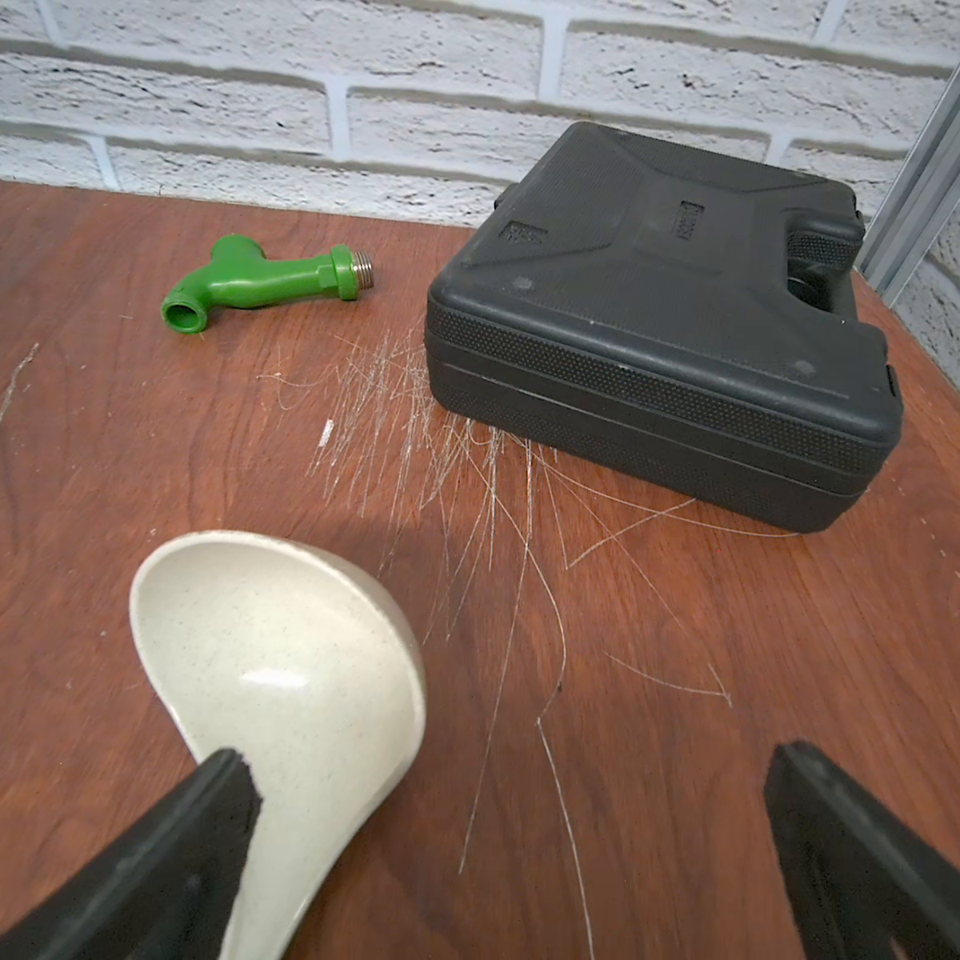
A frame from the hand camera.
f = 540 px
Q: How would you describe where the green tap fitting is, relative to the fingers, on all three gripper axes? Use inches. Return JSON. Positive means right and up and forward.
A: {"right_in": -5.7, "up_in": 1.8, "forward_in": 9.0}
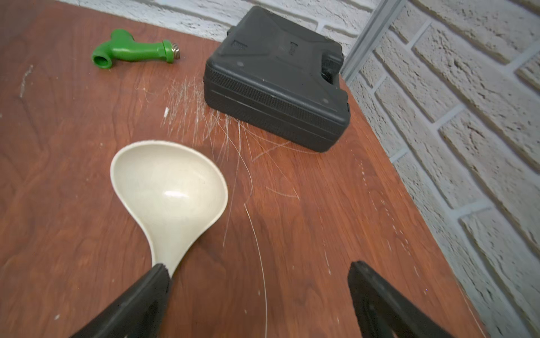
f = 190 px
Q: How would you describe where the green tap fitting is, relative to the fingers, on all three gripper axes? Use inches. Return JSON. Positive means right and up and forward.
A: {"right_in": -7.3, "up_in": 4.1, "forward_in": 8.7}
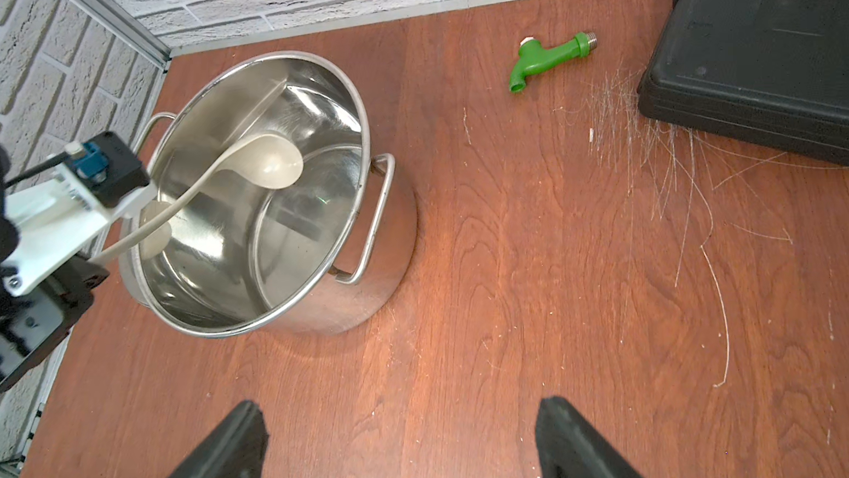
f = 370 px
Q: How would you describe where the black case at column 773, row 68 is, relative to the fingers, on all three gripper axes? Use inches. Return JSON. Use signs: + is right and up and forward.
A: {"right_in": 12.6, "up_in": 1.9, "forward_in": 11.1}
